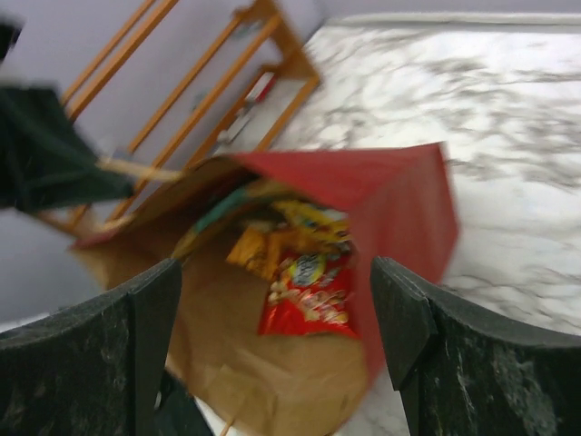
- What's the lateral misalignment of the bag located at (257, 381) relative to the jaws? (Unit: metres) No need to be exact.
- That's 0.03 metres to the left.
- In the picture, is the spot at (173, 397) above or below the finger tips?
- The spot at (173, 397) appears below the finger tips in the picture.
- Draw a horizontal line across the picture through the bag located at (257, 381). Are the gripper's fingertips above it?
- Yes.
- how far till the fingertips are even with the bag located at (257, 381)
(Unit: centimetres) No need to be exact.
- The bag located at (257, 381): 2 centimetres.
